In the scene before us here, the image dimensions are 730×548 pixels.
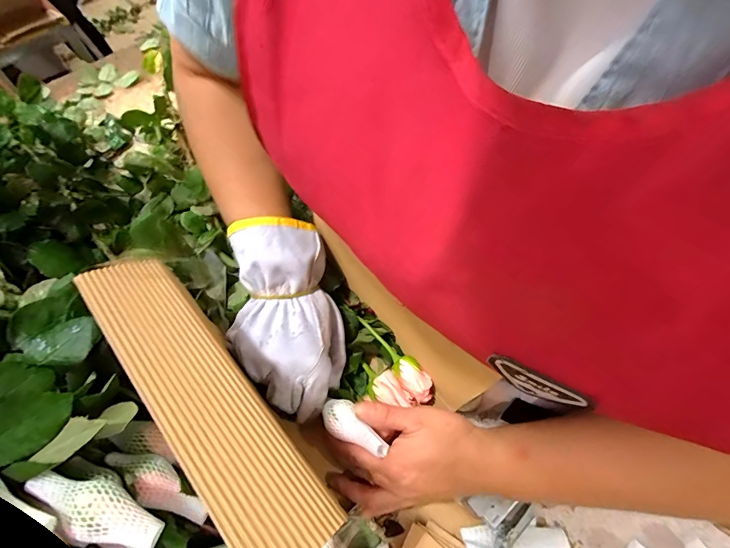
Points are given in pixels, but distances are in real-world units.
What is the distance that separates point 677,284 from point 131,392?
1.154 feet

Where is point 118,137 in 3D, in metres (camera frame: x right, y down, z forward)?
(-0.430, -0.238, 0.614)

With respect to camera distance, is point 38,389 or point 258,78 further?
point 38,389

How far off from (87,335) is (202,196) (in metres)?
0.196

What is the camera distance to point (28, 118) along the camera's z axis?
0.432 m

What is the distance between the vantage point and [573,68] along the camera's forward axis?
11.8 centimetres

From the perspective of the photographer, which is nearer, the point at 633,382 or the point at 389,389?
the point at 633,382

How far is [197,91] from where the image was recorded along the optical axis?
0.951ft

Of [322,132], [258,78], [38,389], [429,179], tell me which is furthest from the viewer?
[38,389]

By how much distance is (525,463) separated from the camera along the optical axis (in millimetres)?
257

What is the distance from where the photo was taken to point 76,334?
0.258 meters

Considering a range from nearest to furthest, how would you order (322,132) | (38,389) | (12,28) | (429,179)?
(429,179)
(322,132)
(38,389)
(12,28)

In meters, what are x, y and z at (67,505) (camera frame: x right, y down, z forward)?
(-0.173, 0.135, 0.202)

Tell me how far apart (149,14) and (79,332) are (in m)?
2.735

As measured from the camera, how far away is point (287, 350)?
306mm

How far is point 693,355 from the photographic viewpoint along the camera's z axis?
0.411 ft

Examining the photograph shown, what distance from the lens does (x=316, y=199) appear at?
19.7cm

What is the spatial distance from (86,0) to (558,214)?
2.688m

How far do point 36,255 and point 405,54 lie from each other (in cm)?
42.6

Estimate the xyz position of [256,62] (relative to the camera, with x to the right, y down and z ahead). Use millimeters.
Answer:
(-56, -108, 184)

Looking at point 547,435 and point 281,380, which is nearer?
point 547,435

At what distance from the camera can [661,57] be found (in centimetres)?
9.6

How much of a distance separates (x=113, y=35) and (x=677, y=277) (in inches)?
108.92
